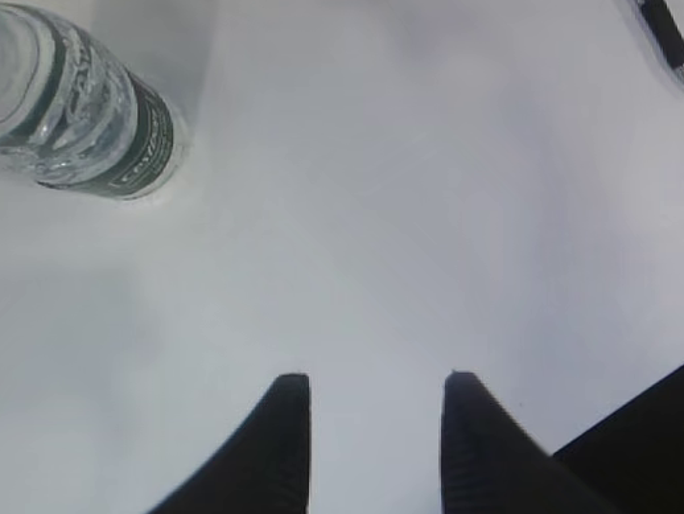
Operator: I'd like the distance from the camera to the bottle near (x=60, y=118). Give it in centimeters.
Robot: It's 22.9 centimetres away.
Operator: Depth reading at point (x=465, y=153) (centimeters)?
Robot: 35.0 centimetres from the camera.
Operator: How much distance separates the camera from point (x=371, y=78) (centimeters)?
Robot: 35.1 centimetres, roughly.
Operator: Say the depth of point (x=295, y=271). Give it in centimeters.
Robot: Looks like 35.3 centimetres.
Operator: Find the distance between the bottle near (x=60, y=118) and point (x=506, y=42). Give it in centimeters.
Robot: 23.2 centimetres
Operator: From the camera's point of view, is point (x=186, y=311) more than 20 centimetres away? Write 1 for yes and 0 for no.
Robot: 1
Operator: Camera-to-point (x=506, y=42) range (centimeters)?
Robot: Looks like 34.9 centimetres.
